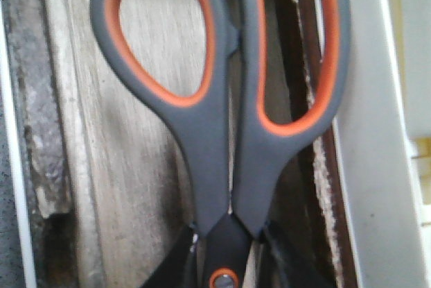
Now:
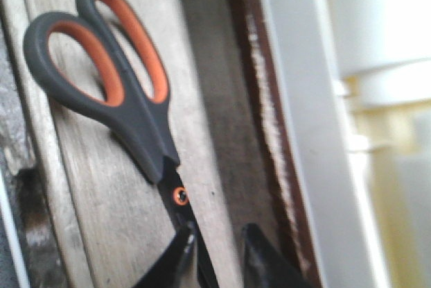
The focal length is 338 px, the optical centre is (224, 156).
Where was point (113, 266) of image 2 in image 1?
out of view
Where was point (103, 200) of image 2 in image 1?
[126, 233]
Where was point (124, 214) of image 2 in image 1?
[146, 250]
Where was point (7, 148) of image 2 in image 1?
[41, 188]
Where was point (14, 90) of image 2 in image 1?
[56, 122]
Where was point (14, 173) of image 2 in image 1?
[45, 216]
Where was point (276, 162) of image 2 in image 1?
[327, 220]
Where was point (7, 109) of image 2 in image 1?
[46, 143]
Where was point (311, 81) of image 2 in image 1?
[377, 137]
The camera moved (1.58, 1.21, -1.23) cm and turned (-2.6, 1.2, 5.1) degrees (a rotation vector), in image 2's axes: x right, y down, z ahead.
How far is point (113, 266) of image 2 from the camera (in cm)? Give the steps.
Same point in image 1: out of view, so can't triangulate
Depth ≈ 18.3 cm
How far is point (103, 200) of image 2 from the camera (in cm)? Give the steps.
Same point in image 1: (126, 233)
Lens distortion: small
With the camera's turn undone = (126, 233) rotated by (2.6, -1.2, -5.1) degrees = (126, 226)
Shift in y = 226 - 200 = 26 px
Pixels from centre = 226 - 156 = 70 px
Depth = (focal length × move down - pixels from centre × move ahead) / shift = (338 × 1.21 - 70 × (-1.23)) / 26 = (408.98 - (-86.1)) / 26 = 495.08 / 26 = 19.0 cm
